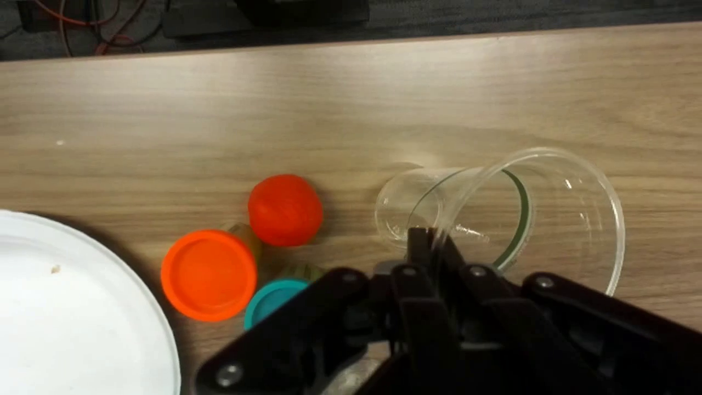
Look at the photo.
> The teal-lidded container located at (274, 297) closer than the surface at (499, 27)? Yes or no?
yes
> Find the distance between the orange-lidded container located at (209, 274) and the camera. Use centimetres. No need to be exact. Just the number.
22
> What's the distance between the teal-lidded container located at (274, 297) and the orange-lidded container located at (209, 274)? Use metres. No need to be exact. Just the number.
0.04
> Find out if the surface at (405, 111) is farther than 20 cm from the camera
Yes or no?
yes
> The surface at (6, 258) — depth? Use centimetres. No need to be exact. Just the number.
27
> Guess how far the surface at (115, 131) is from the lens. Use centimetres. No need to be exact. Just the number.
26
